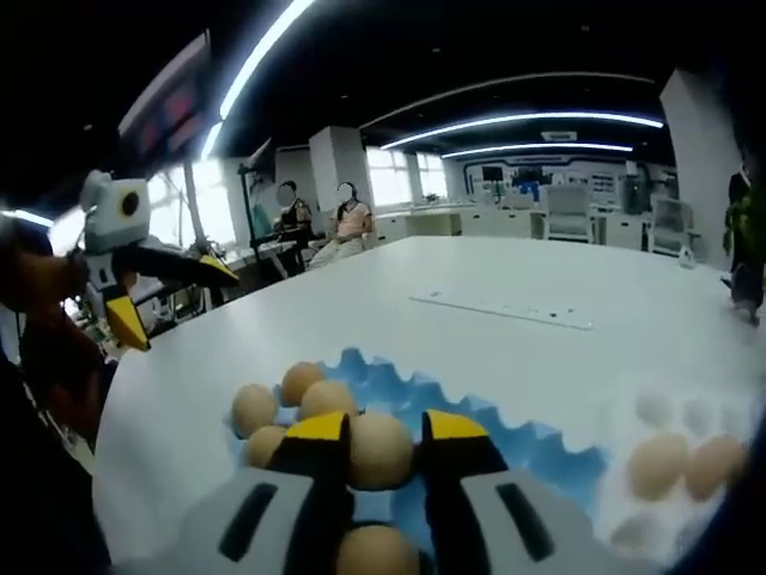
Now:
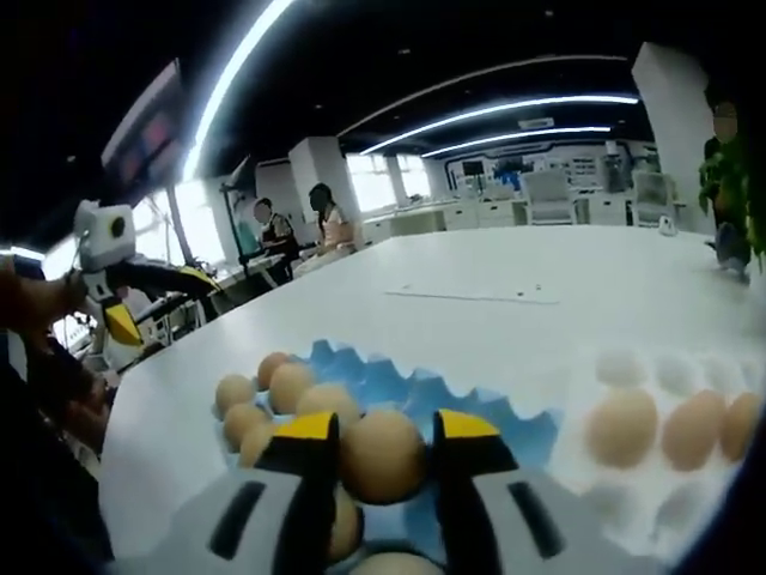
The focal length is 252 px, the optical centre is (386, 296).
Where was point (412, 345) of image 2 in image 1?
[446, 361]
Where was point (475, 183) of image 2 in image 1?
[493, 189]
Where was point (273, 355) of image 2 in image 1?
[299, 364]
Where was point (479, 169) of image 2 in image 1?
[498, 175]
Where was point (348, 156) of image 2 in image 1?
[369, 149]
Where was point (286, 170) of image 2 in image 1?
[305, 157]
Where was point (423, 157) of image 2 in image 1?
[442, 158]
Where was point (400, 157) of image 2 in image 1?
[420, 155]
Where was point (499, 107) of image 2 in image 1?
[523, 116]
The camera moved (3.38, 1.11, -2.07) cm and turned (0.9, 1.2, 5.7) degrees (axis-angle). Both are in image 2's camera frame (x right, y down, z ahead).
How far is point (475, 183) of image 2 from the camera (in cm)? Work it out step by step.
Match in image 1: (493, 189)
Lens distortion: too large to triangulate
Estimated depth ≈ 491.4 cm
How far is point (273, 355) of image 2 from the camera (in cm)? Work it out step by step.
Match in image 1: (299, 364)
Lens distortion: too large to triangulate
Estimated depth ≈ 20.4 cm
